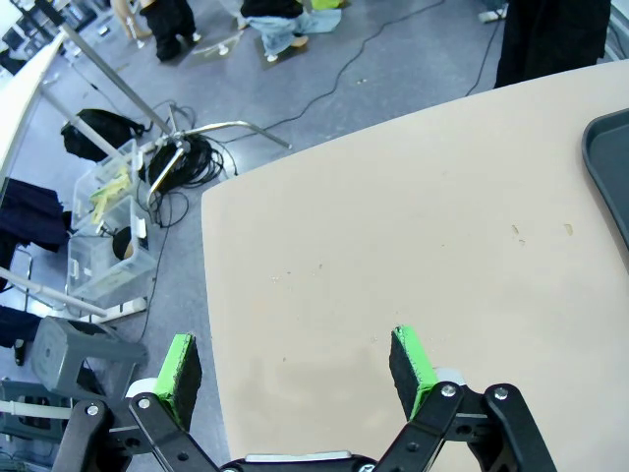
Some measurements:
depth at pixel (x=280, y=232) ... 39 cm
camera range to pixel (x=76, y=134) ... 171 cm
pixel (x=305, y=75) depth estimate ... 177 cm
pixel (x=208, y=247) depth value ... 43 cm
